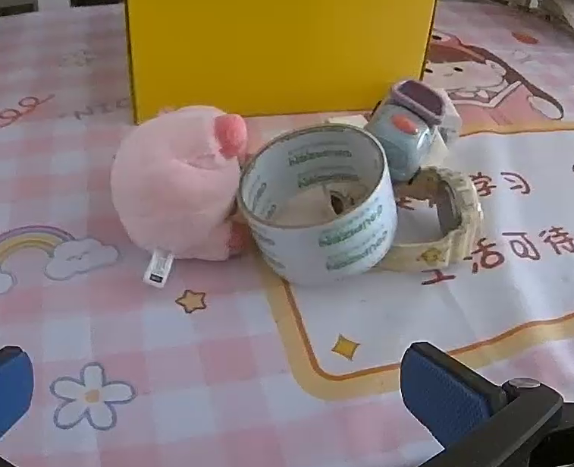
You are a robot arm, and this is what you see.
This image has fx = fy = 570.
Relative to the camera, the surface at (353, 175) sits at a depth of 12.9 in.
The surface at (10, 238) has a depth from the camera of 12.4 in.
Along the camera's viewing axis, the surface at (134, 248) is 12.6 in out.
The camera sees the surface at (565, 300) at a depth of 12.5 in.
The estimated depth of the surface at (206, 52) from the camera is 15.3 in.
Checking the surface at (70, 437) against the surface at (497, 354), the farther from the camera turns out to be the surface at (497, 354).
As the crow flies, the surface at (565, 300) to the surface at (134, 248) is 10.3 in.
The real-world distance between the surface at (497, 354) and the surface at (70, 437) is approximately 8.5 in.
